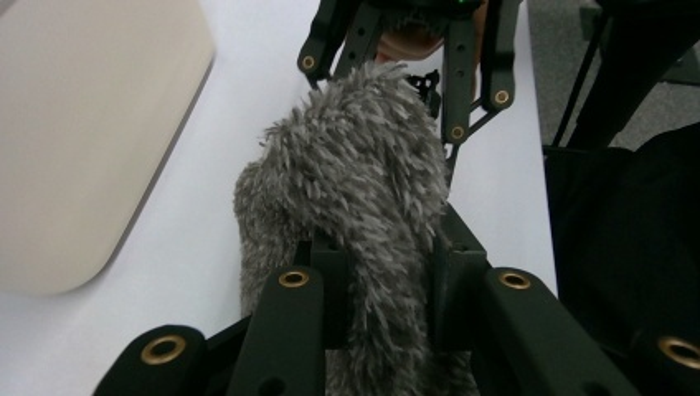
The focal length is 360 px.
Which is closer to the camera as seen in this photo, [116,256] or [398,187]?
[398,187]

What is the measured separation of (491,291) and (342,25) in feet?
0.441

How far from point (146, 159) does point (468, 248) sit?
0.253 meters

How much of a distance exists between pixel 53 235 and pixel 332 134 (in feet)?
0.645

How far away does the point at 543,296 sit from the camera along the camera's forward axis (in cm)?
6.7

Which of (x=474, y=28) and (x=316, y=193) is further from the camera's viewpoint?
(x=474, y=28)

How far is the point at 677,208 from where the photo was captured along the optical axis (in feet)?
0.967

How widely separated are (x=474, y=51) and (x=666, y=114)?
4.221 ft

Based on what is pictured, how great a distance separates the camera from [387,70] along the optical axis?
0.295ft

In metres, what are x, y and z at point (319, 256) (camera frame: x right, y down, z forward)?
(-0.007, 0.013, 0.079)

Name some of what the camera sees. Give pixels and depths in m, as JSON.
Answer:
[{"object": "shaggy cover", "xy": [364, 174], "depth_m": 0.084}]

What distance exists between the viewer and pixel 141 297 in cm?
23.7

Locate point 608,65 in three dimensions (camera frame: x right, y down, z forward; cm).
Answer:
(30.7, -15.9, 42.3)

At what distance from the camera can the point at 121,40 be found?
213 millimetres

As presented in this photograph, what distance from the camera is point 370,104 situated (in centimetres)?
8.6

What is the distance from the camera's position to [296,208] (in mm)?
87

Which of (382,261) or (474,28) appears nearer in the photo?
(382,261)

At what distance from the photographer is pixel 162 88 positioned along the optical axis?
0.259m
